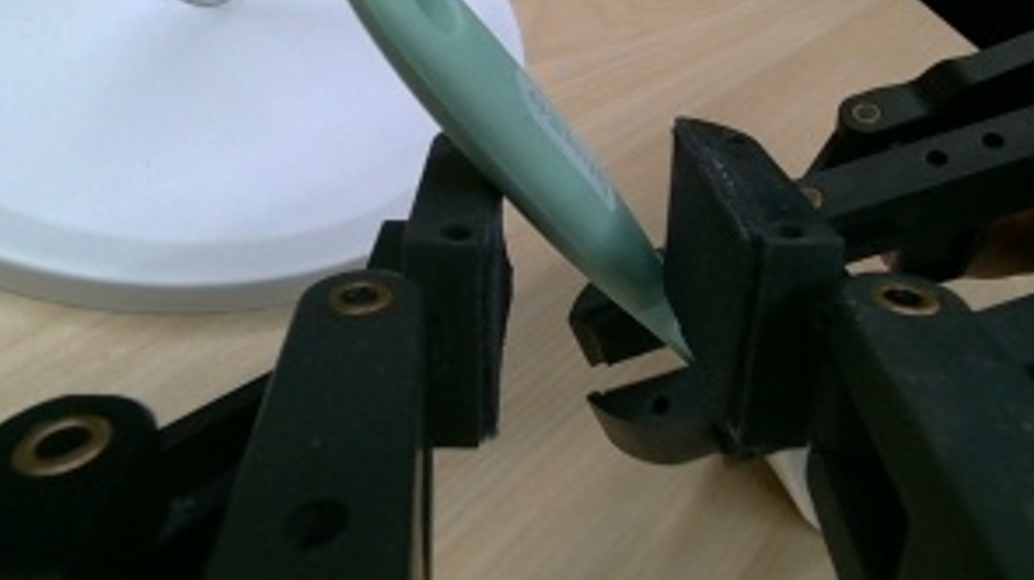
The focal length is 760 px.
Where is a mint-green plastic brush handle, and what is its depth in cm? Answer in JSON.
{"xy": [469, 82], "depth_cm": 8.9}
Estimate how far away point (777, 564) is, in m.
0.20
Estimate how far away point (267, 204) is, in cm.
19.2
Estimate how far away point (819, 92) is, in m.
0.35
